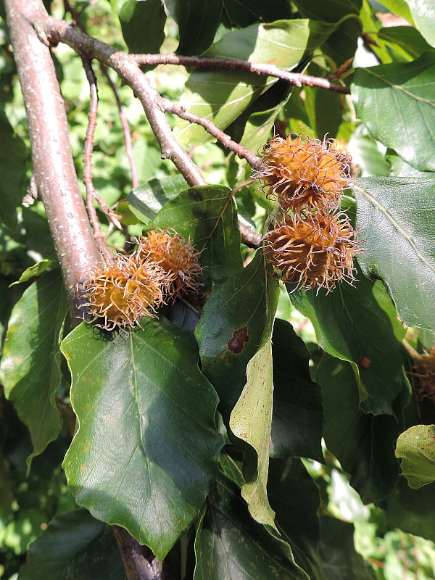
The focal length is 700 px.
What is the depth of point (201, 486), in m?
0.213
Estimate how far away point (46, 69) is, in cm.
28.4
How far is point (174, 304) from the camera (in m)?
0.251
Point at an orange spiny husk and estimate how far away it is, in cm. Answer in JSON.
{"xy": [304, 173], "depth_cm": 20.2}
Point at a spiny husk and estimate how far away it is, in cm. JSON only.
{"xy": [312, 250], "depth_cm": 20.6}
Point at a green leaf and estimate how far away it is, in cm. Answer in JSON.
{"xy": [142, 429], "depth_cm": 21.7}
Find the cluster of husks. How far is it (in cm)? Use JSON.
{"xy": [309, 212], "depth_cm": 20.7}
